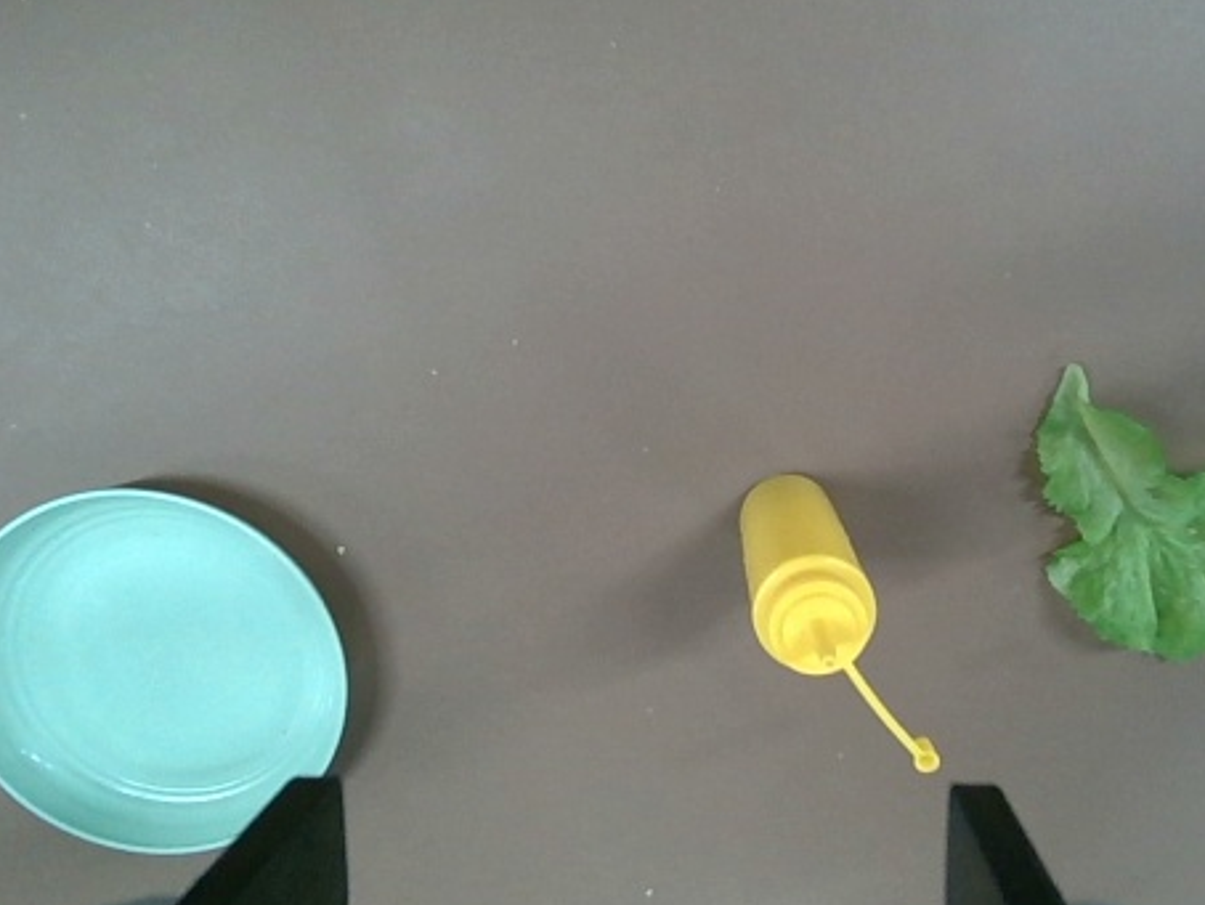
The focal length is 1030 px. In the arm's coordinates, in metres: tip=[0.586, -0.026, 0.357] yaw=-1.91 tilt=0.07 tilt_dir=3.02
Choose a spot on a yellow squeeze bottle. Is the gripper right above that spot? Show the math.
Yellow squeeze bottle: pixel (813, 601)
Spot straight below the gripper: (683, 420)
Gap right in the image: about 0.049 m
Gap up in the image: about -0.043 m
Image right, in the arm's axes = (cos(yaw), sin(yaw)) = (cos(-1.91), sin(-1.91)) = (-0.333, -0.943)
Image up, in the arm's axes = (-sin(yaw), cos(yaw)) = (0.943, -0.333)
Move = gap right * image right + gap up * image up = 0.049 * (-0.333, -0.943) + (-0.043) * (0.943, -0.333) = (-0.057, -0.032) m
Goal = tip + move = (0.586, -0.026) + (-0.057, -0.032) = (0.529, -0.058) m
Length of the move = sqrt((-0.057)^2 + (-0.032)^2) = 0.065 m
Lined up (within 0.02 m)? 0.065 >= 0.02, so no
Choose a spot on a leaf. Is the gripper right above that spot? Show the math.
Leaf: pixel (1169, 569)
Spot straight below the gripper: (683, 420)
Gap right in the image: about 0.251 m
Gap up in the image: about -0.081 m
Image right, in the arm's axes = (cos(yaw), sin(yaw)) = (cos(-1.91), sin(-1.91)) = (-0.333, -0.943)
Image up, in the arm's axes = (-sin(yaw), cos(yaw)) = (0.943, -0.333)
Move = gap right * image right + gap up * image up = 0.251 * (-0.333, -0.943) + (-0.081) * (0.943, -0.333) = (-0.160, -0.210) m
Goal = tip + move = (0.586, -0.026) + (-0.160, -0.210) = (0.426, -0.236) m
Length of the move = sqrt((-0.160)^2 + (-0.210)^2) = 0.264 m
Lined up (within 0.02 m)? 0.264 >= 0.02, so no
